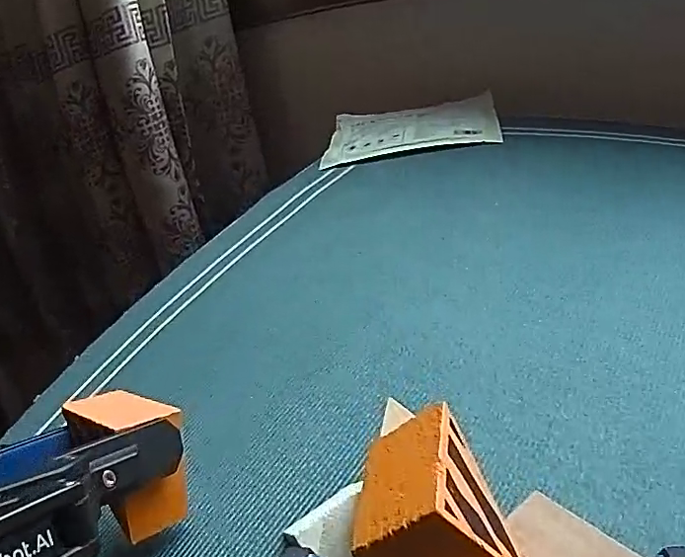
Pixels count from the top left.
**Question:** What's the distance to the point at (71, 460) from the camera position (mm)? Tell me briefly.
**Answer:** In this image, the depth of the point at (71, 460) is roughly 148 mm.

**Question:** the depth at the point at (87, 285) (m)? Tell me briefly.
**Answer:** The range from the camera to the point at (87, 285) is 0.853 m.

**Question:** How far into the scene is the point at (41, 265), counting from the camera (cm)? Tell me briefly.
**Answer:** The point at (41, 265) has a depth from the camera of 81.8 cm.

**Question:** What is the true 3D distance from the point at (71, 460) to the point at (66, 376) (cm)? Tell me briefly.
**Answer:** distance from the point at (71, 460) to the point at (66, 376) is roughly 21.4 cm

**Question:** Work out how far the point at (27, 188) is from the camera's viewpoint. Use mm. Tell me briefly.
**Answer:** The z-distance from the camera to the point at (27, 188) is 777 mm.

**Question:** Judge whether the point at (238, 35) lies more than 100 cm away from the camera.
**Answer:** no

